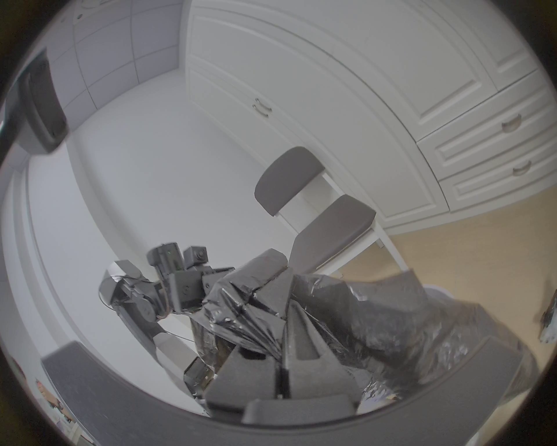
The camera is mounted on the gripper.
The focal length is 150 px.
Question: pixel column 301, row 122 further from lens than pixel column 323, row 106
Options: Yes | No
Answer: Yes

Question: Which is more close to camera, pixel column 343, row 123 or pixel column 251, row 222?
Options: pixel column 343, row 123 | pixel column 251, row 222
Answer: pixel column 343, row 123

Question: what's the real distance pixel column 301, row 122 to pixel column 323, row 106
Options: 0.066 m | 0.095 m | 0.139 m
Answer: 0.139 m

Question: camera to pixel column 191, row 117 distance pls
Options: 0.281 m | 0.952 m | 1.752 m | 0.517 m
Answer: 0.952 m

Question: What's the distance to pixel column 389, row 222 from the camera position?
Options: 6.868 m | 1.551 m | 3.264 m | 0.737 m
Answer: 0.737 m

